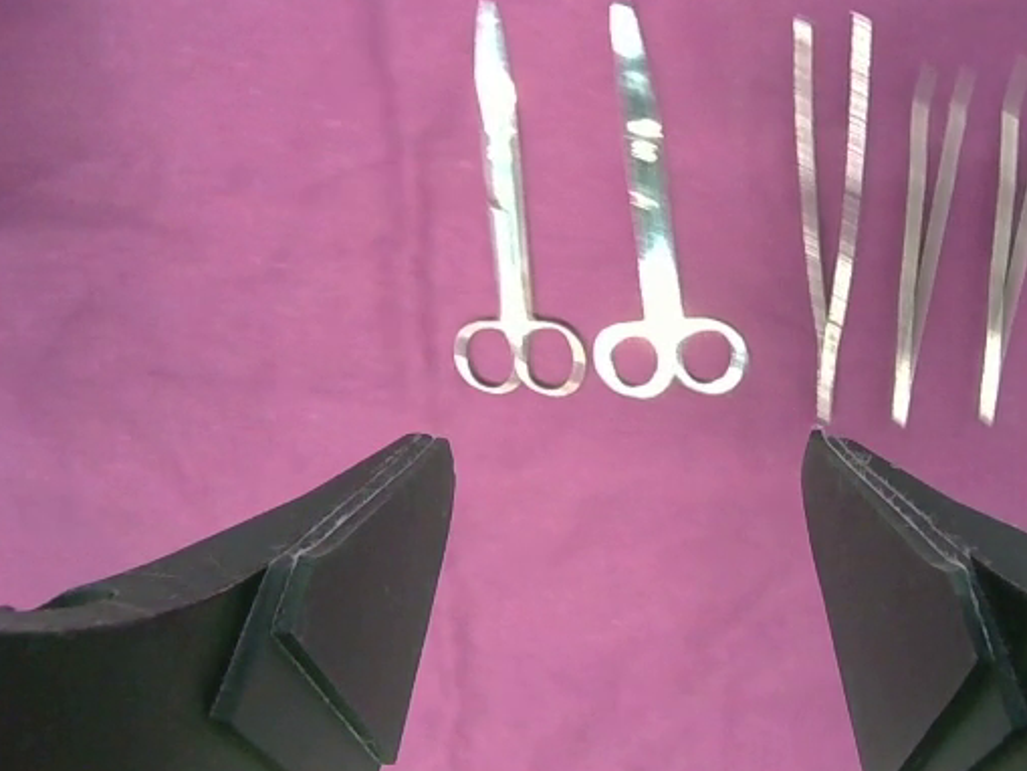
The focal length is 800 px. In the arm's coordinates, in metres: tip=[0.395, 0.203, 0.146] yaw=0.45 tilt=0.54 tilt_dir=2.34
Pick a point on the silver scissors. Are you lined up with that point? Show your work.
Silver scissors: pixel (517, 323)
Spot straight below the gripper: (690, 261)
Gap right in the picture ≈ -0.063 m
Gap up in the picture ≈ -0.027 m
Picture right, in the arm's axes = (cos(yaw), sin(yaw)) = (cos(0.45), sin(0.45)) = (0.900, 0.435)
Picture up, in the arm's axes = (-sin(yaw), cos(yaw)) = (-0.435, 0.900)
Move = gap right × picture right + gap up × picture up = -0.063 × (0.900, 0.435) + (-0.027) × (-0.435, 0.900) = (-0.045, -0.052) m
Target = tip + move = (0.395, 0.203) + (-0.045, -0.052) = (0.350, 0.151) m
Length of the move = √((-0.045)² + (-0.052)²) = 0.069 m
Lined up (within 0.02 m)? 0.069 ≥ 0.02, so no
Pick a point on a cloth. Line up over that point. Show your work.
Cloth: pixel (239, 265)
Spot straight below the gripper: (690, 261)
Gap right in the picture ≈ -0.174 m
Gap up in the picture ≈ -0.010 m
Picture right, in the arm's axes = (cos(yaw), sin(yaw)) = (cos(0.45), sin(0.45)) = (0.900, 0.435)
Picture up, in the arm's axes = (-sin(yaw), cos(yaw)) = (-0.435, 0.900)
Move = gap right × picture right + gap up × picture up = -0.174 × (0.900, 0.435) + (-0.010) × (-0.435, 0.900) = (-0.152, -0.085) m
Target = tip + move = (0.395, 0.203) + (-0.152, -0.085) = (0.243, 0.118) m
Length of the move = √((-0.152)² + (-0.085)²) = 0.174 m
Lined up to begin with (within 0.02 m)? 0.174 ≥ 0.02, so no
